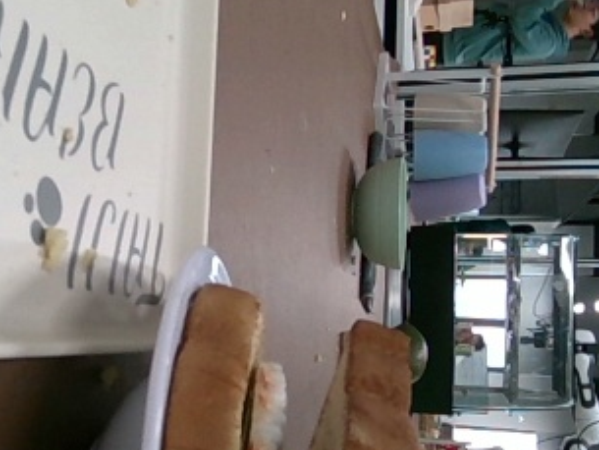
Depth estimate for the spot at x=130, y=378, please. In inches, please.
10.1 inches
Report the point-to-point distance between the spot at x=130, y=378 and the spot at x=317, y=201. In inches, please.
16.4 inches
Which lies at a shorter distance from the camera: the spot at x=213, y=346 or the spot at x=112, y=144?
the spot at x=213, y=346
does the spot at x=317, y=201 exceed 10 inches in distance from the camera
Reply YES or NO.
YES
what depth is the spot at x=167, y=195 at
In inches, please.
11.5 inches
